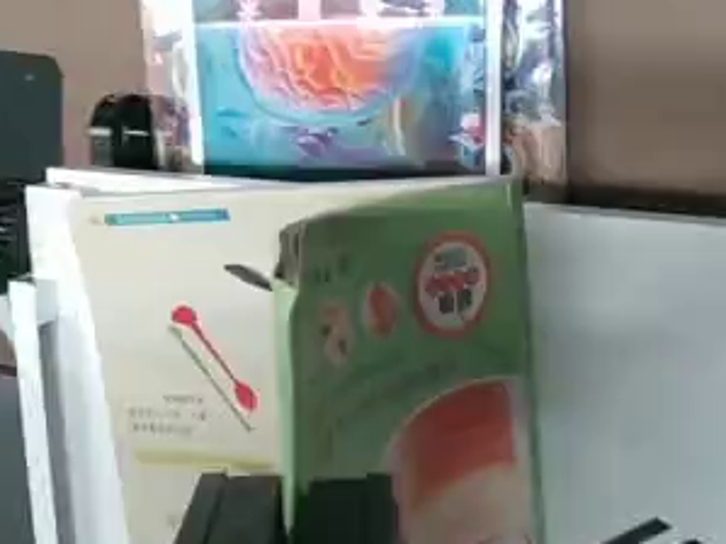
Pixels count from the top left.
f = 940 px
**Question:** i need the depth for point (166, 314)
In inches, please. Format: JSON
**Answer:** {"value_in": 13.3}

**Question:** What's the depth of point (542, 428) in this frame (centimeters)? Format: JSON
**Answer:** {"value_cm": 30.6}

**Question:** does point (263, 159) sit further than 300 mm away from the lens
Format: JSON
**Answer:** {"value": true}

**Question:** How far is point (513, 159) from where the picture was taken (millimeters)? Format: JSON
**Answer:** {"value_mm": 402}

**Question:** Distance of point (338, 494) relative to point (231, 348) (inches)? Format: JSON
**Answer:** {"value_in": 7.7}

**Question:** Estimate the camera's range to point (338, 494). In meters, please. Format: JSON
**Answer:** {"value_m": 0.141}

